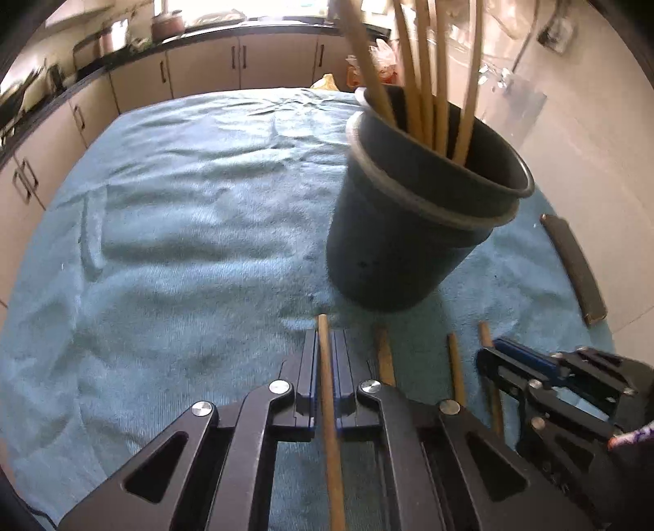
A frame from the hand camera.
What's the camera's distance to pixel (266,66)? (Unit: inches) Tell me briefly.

The range from the camera to pixel (266,66) is 35.2 inches.

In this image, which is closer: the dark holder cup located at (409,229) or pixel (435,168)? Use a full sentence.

For the dark holder cup located at (409,229) versus pixel (435,168), closer to the camera is pixel (435,168).

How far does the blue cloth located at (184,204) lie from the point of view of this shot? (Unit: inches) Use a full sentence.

The range from the camera to the blue cloth located at (184,204) is 6.6 inches.

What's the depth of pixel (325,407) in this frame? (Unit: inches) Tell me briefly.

The distance from the camera to pixel (325,407) is 4.5 inches.

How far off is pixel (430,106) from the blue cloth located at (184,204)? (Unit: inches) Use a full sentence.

The actual distance between the blue cloth located at (184,204) and pixel (430,106) is close to 7.0 inches.

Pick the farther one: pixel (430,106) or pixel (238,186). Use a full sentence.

Between pixel (430,106) and pixel (238,186), the object deeper in the scene is pixel (238,186).

